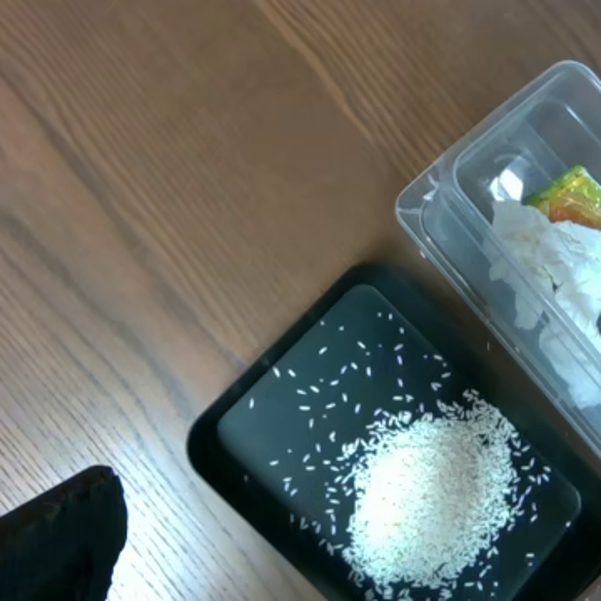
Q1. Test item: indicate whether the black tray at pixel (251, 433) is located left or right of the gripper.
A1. Left.

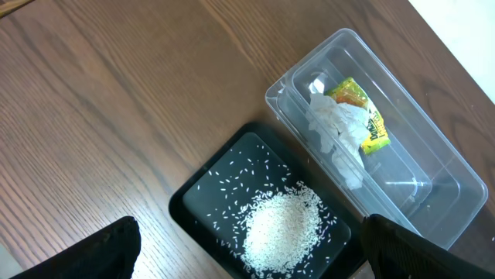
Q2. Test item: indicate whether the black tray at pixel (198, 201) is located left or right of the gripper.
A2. Left.

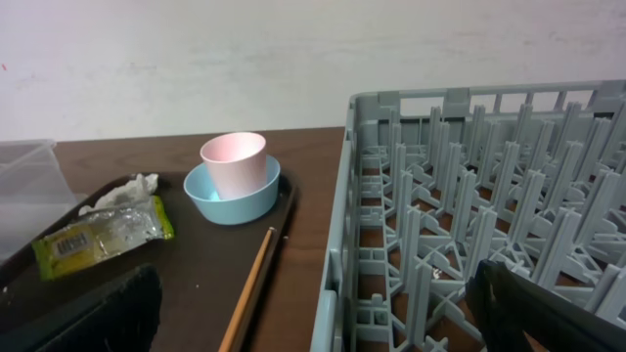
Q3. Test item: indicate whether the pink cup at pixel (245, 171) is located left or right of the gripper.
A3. Left.

